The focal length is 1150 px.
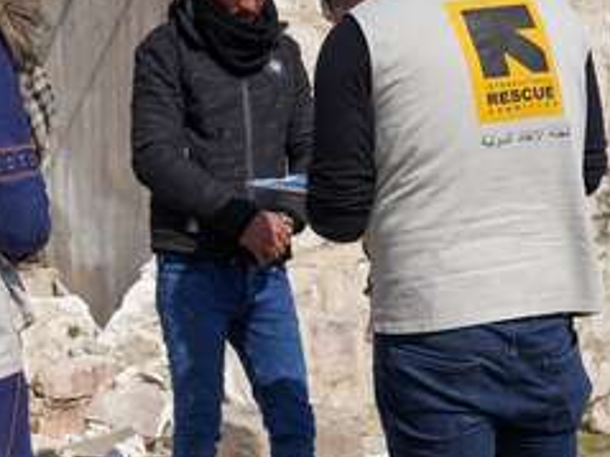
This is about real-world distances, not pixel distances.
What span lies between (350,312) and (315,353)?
407 mm

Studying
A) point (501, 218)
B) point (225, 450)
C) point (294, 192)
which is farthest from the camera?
point (225, 450)

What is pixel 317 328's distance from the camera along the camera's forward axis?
21.0ft

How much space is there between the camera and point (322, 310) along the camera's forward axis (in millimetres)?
6499

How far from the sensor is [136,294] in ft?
20.9

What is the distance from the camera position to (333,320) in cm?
647

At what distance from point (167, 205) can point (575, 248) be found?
1199 mm

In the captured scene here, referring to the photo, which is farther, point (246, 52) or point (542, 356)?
point (246, 52)

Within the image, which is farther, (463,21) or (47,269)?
(47,269)

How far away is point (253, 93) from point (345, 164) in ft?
3.42

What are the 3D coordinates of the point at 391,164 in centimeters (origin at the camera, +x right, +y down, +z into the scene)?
(17, -12, 236)

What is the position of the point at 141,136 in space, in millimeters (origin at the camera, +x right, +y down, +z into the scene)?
(-451, -251, 3189)

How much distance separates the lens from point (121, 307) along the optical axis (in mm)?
6450

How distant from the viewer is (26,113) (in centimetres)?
227

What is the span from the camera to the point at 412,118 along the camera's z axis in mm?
2314

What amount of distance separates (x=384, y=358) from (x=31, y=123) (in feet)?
2.82

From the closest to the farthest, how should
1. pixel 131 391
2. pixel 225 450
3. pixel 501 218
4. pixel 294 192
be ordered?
pixel 501 218 → pixel 294 192 → pixel 225 450 → pixel 131 391

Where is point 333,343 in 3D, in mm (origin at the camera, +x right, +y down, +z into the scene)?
(154, 642, 6454)

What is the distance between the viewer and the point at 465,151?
2.31 meters

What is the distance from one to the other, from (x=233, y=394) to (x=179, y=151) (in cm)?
278

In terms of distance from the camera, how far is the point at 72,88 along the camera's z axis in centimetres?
689

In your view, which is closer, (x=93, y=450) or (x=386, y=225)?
(x=386, y=225)

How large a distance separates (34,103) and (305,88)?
4.28 ft
